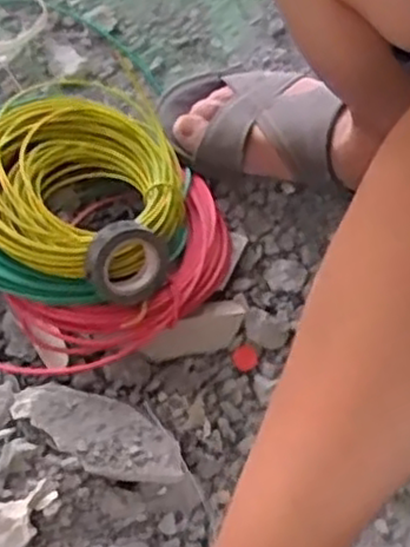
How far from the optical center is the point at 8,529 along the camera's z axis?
1.724ft

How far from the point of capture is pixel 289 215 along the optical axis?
71.0 cm

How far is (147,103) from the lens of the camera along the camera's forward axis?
72.7 cm

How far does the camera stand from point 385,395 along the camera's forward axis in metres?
0.319

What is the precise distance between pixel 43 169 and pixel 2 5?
0.210 m

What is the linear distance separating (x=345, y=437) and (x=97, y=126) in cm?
42.6

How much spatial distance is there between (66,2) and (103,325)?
351mm

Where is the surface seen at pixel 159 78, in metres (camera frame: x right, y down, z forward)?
(-0.043, -0.185, 0.746)

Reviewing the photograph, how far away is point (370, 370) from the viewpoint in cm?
31.6

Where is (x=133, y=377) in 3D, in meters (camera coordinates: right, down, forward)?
(-0.057, 0.083, 0.622)

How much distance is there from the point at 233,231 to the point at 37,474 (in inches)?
10.66

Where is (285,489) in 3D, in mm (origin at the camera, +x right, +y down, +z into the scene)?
(33, 89, 325)

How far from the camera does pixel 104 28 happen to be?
0.753 metres

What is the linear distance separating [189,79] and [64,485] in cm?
38.7

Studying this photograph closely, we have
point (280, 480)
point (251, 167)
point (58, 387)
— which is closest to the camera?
point (280, 480)

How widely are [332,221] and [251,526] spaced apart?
1.388ft

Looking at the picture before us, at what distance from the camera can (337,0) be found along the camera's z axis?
0.329 meters

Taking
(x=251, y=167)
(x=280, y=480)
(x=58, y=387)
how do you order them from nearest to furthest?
(x=280, y=480) → (x=58, y=387) → (x=251, y=167)

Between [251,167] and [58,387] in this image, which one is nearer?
[58,387]

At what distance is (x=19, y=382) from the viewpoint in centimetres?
58.9

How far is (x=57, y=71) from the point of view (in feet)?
2.393

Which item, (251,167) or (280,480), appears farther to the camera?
(251,167)
